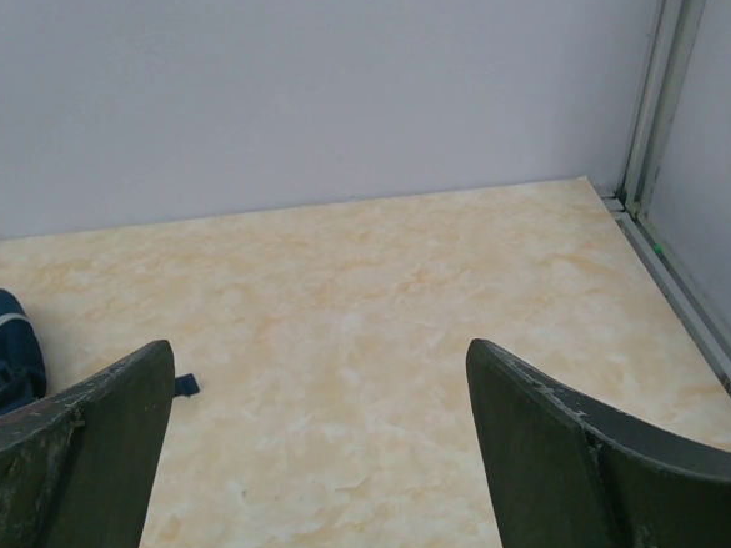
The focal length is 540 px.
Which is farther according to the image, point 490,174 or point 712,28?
point 490,174

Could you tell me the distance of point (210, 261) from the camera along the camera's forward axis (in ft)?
2.097

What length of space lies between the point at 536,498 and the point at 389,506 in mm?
309

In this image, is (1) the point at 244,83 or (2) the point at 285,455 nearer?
(2) the point at 285,455

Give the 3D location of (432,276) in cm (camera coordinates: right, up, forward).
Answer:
(7.0, -0.3, 57.4)

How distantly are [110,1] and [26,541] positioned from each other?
0.620 m

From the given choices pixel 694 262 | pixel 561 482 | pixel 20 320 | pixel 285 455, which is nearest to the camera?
pixel 561 482

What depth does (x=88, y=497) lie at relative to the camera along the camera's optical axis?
0.091m

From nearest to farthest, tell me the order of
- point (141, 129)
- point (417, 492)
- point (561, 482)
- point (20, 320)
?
point (561, 482) → point (417, 492) → point (20, 320) → point (141, 129)

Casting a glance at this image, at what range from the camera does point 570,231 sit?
1.987 ft

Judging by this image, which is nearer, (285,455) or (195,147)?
(285,455)

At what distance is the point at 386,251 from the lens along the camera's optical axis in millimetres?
616

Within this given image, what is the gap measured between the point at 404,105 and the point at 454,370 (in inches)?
12.72

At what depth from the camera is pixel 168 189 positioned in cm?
69.2

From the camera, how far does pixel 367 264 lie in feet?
1.972

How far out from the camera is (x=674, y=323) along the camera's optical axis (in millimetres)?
490

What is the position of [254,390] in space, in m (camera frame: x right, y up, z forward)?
(-0.100, -0.104, 0.479)

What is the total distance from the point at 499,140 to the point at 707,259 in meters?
0.256

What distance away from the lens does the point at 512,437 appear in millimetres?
114

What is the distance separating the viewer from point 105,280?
63.3 centimetres

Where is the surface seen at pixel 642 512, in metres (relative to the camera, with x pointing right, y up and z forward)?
(0.035, -0.030, 0.069)

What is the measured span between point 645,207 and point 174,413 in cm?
58.8

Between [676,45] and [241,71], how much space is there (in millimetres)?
461
